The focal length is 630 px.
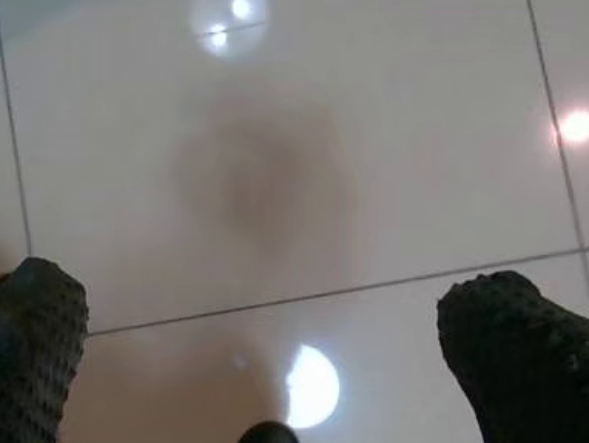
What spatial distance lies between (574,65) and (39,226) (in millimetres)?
610

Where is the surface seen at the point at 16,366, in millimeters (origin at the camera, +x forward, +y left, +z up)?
(70, 33, -17)

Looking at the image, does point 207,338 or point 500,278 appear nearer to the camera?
point 500,278

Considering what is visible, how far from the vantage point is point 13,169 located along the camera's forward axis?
70.0 centimetres

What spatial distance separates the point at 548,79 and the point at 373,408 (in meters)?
0.393

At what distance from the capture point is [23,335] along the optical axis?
0.074 m

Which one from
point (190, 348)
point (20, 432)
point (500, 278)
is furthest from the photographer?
point (190, 348)

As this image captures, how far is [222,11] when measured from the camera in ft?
2.342

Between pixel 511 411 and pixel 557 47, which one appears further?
pixel 557 47

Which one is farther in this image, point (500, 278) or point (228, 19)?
point (228, 19)

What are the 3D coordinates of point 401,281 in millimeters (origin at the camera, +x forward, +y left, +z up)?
(656, -109, -63)

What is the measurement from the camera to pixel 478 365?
0.094m

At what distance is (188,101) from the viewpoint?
687 mm

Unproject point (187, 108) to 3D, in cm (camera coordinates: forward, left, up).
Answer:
(68.5, 12.0, 12.4)

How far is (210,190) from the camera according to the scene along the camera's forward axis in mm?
667

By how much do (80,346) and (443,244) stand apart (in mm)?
594

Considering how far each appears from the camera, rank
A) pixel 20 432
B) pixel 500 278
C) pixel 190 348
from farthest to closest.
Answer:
pixel 190 348
pixel 500 278
pixel 20 432

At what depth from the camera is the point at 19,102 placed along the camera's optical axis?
71.3 centimetres

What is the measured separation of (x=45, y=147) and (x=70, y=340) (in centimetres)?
66.2

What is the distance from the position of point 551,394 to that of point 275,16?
0.685 meters

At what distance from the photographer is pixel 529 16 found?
70.5cm

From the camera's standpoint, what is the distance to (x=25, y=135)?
0.704 meters

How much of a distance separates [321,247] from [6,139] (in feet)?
1.287
